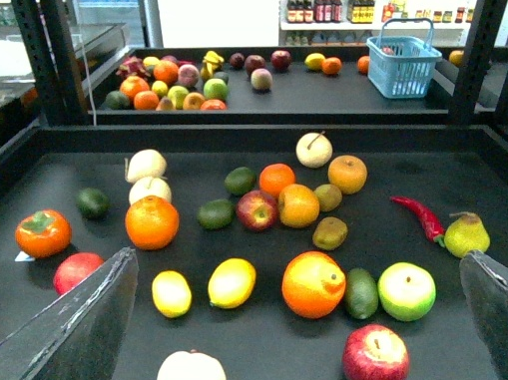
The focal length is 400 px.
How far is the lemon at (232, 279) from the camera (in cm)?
61.6
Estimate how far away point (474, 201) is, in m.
0.845
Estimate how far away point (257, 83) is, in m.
1.433
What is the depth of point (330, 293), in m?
0.563
